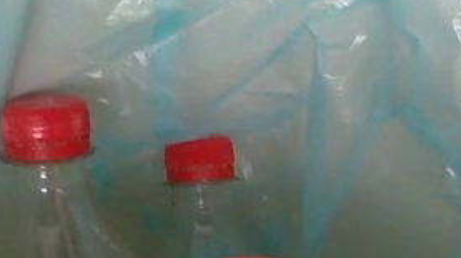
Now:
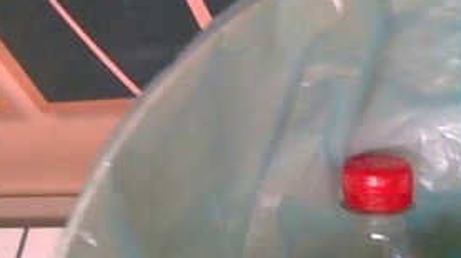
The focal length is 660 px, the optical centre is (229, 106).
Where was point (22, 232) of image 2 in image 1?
out of view
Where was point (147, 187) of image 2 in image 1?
out of view
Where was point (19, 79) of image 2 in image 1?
out of view
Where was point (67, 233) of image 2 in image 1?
out of view
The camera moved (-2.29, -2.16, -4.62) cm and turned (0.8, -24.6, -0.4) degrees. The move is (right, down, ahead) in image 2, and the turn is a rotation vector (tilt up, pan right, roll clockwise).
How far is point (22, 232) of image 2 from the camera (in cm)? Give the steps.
In image 1: out of view, so can't triangulate
Estimated depth: about 54.8 cm
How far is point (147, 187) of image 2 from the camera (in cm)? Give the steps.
In image 1: out of view, so can't triangulate
Estimated depth: about 20.9 cm
